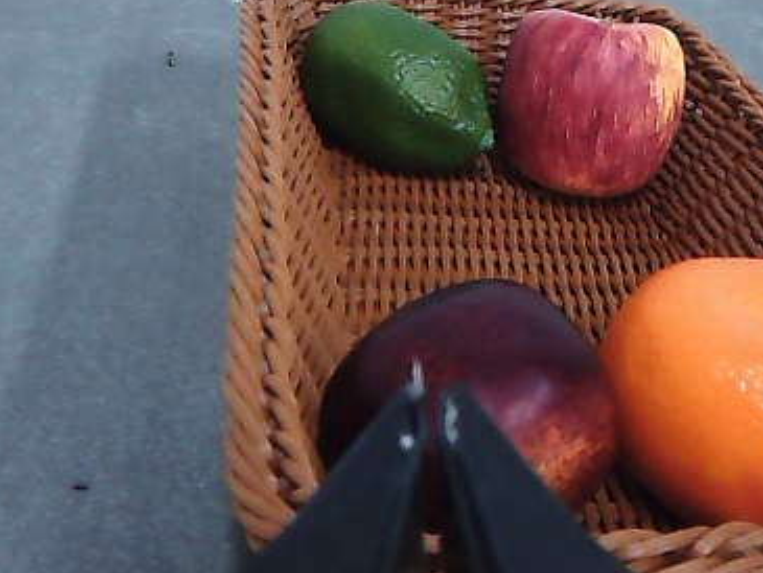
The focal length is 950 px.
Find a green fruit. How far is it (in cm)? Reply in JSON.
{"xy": [394, 88], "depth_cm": 34.8}
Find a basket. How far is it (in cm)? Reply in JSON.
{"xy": [341, 239], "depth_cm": 33.2}
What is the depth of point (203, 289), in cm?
31.8
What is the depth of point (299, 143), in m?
0.316
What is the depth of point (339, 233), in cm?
33.6
